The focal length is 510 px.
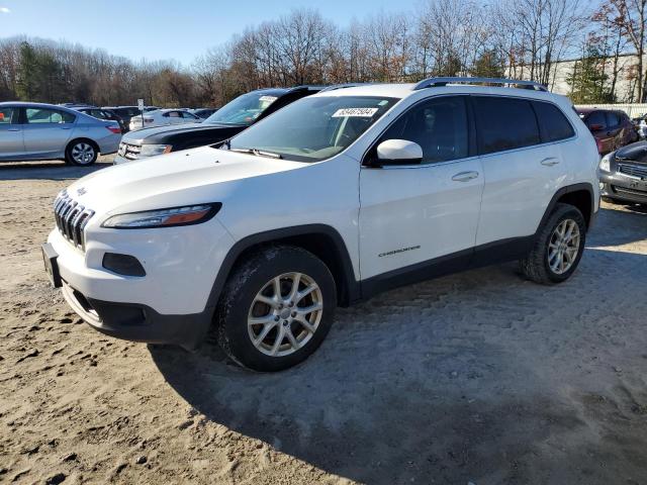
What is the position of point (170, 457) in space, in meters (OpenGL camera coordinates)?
(-0.74, -1.04, -2.46)

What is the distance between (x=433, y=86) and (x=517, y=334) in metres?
1.96

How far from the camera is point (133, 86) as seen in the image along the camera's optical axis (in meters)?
69.6

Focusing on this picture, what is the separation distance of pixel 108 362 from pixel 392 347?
74.6 inches

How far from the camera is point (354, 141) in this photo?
3312 millimetres

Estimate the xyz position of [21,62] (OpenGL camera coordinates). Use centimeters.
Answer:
(-3636, 2174, -6103)

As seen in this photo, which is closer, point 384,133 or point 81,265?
point 81,265

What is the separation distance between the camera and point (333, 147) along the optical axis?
3.38 m

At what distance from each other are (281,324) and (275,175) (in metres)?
0.90

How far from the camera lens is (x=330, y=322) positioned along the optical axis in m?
3.28

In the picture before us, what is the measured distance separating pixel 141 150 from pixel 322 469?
5.63m

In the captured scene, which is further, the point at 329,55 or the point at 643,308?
the point at 329,55

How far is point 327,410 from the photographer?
2818 mm

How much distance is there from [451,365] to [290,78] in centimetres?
4341

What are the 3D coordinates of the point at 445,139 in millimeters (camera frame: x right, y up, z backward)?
(911, 767, -3787)

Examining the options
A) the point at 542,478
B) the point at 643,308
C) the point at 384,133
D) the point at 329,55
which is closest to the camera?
the point at 542,478

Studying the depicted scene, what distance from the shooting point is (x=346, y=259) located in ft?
10.6

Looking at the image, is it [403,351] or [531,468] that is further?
[403,351]

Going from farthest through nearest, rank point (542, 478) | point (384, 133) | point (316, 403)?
point (384, 133) → point (316, 403) → point (542, 478)

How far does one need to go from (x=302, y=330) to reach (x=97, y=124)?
11.5m

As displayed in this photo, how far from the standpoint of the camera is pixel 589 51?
36.4 m

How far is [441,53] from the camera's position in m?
30.8

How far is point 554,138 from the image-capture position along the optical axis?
455cm
